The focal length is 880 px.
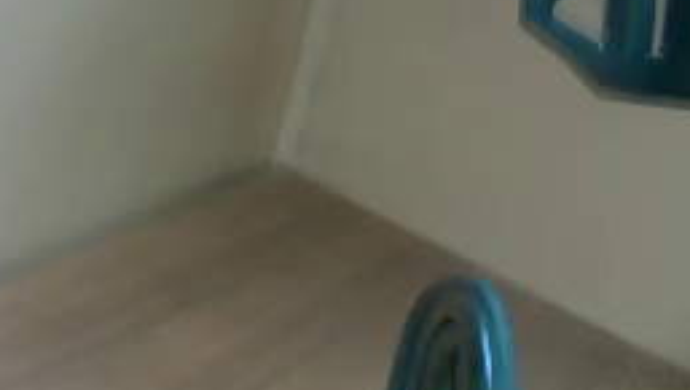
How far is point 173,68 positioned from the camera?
89.3cm

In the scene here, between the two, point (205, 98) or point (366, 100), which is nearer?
point (205, 98)

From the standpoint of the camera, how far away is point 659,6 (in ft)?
1.176

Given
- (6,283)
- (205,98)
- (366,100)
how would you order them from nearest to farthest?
(6,283)
(205,98)
(366,100)

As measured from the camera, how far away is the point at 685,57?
33.4cm

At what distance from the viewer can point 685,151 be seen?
0.869 m

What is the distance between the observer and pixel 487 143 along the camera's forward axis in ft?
3.238

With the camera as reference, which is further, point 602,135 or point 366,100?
point 366,100

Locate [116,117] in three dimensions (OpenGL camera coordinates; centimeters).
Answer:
(-20.9, 7.4, -85.9)

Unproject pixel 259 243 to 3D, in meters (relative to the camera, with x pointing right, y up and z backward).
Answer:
(-0.088, -0.051, -0.963)

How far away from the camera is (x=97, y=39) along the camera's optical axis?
0.796 m

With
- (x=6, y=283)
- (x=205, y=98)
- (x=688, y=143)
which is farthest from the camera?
(x=205, y=98)

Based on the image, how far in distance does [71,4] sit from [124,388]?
31.5 cm

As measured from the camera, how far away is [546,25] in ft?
0.972

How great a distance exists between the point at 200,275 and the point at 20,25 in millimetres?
287

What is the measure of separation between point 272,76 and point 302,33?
6.3cm

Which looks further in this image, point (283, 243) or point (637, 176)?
point (283, 243)

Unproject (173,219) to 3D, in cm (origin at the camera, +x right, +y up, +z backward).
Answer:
(-17.7, -2.5, -96.6)

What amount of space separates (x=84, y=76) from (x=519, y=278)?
0.520 m

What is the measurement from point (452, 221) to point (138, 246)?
14.02 inches

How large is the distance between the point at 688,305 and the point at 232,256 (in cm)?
49.2

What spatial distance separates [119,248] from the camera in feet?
2.936

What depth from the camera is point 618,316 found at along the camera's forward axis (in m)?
0.960
